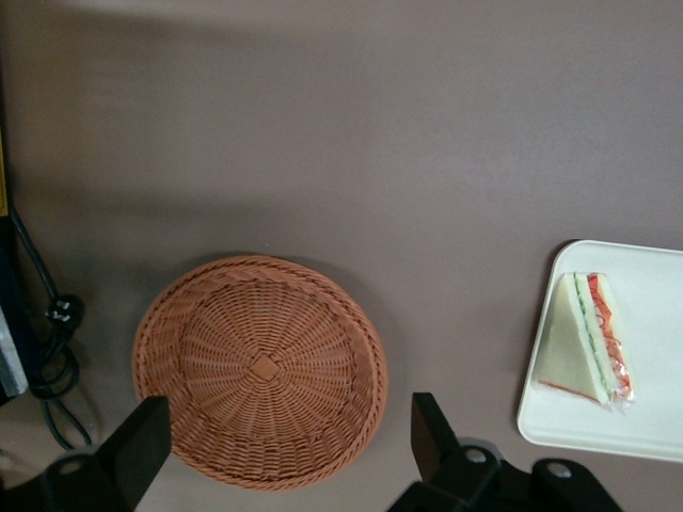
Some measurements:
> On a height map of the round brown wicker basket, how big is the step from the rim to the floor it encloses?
4 cm
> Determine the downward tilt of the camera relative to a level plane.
78 deg
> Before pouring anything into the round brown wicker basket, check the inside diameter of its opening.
27 cm
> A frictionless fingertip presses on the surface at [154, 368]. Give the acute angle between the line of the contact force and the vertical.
59 deg
